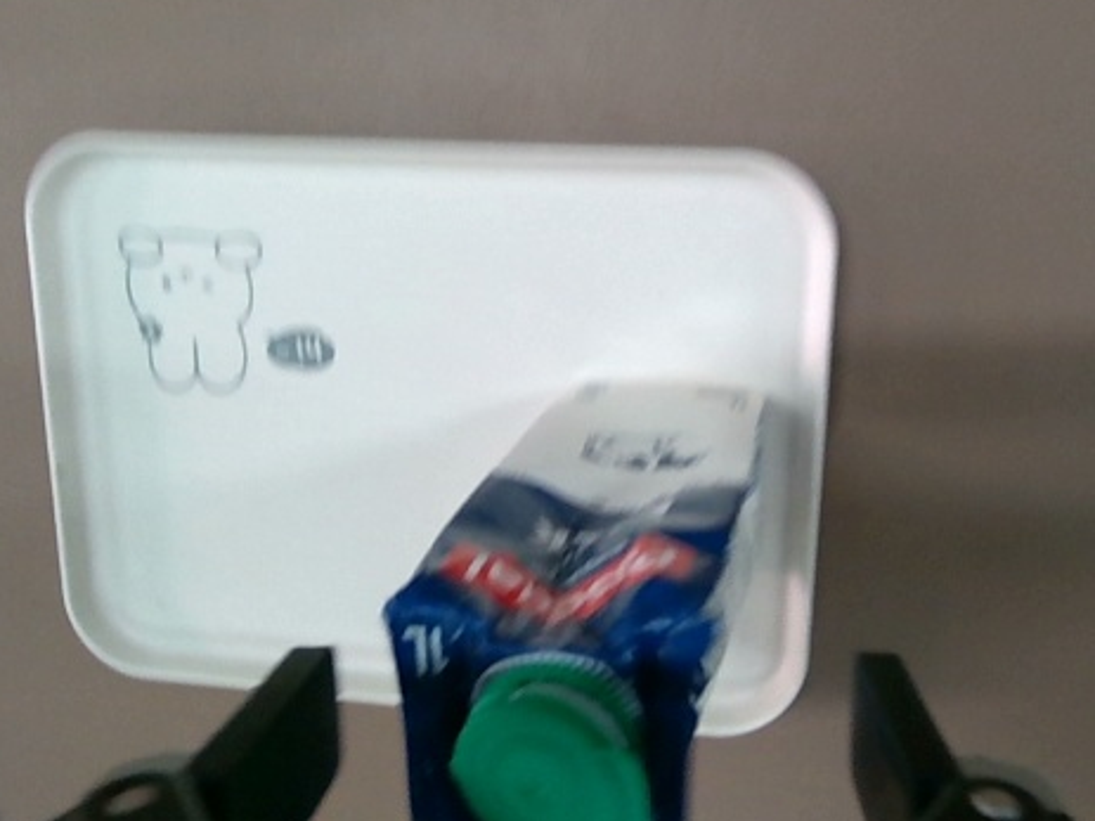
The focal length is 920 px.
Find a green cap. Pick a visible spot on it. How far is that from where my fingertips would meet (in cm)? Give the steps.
Where the fingertips would meet: at (605, 680), depth ≈ 16.4 cm
Green cap: at (547, 767), depth ≈ 16.0 cm
Ahead = object depth − fingertip depth = 16.0 − 16.4 = -0.4 cm
Right of the fingertips ≈ -1.0 cm
Down from the fingertips ≈ 1.4 cm
Straight-line distance = √(ahead² + right² + down²) = √((-0.4)² + (-1.0)² + 1.4²) = 1.8 cm
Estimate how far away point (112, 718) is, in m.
0.40
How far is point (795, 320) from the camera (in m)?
0.33
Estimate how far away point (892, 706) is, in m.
0.13
